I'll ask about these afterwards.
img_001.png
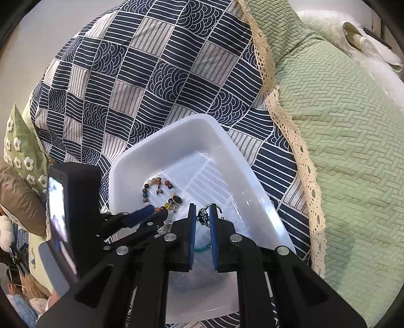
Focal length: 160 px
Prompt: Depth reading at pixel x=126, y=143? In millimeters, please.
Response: Pixel x=126, y=143 has a depth from the camera of 374 millimeters.

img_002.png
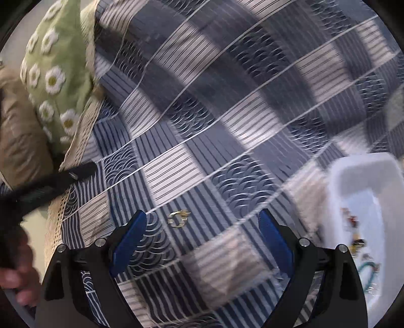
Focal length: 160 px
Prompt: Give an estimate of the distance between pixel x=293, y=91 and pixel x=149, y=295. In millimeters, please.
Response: Measured point to point, pixel x=293, y=91 and pixel x=149, y=295 are 339 millimeters apart.

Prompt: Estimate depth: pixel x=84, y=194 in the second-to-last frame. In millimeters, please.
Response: The image puts pixel x=84, y=194 in the second-to-last frame at a depth of 78 millimeters.

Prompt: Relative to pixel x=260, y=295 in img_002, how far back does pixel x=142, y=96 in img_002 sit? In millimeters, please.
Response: The difference in camera distance, pixel x=142, y=96 in img_002 minus pixel x=260, y=295 in img_002, is 128 millimeters.

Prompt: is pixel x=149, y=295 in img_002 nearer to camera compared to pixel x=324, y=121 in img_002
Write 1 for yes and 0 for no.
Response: 1

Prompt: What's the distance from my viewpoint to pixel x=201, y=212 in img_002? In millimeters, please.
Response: Pixel x=201, y=212 in img_002 is at a depth of 186 millimeters.

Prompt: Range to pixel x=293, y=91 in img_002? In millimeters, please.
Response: The image puts pixel x=293, y=91 in img_002 at a depth of 178 millimeters.

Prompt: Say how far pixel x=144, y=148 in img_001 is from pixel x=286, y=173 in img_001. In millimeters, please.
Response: The distance of pixel x=144, y=148 in img_001 from pixel x=286, y=173 in img_001 is about 241 millimeters.

